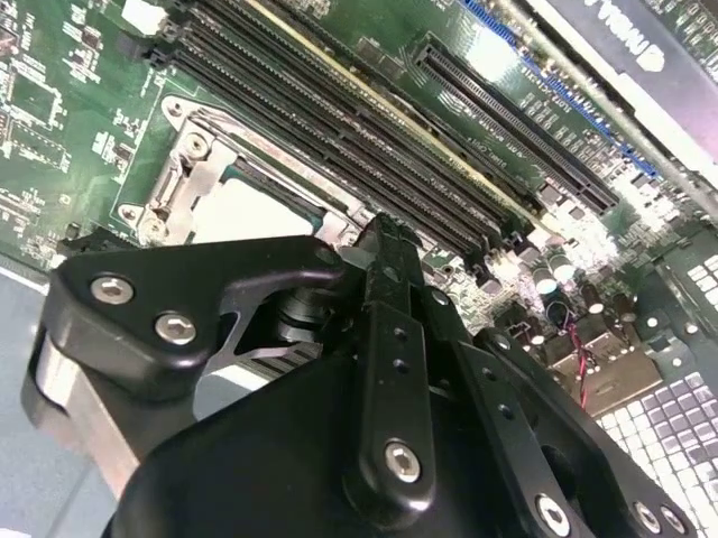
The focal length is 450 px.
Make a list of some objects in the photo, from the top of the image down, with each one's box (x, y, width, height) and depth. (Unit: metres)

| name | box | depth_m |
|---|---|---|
| green motherboard | [0, 0, 705, 327] | 0.168 |
| red wire | [567, 323, 21, 86] | 0.181 |

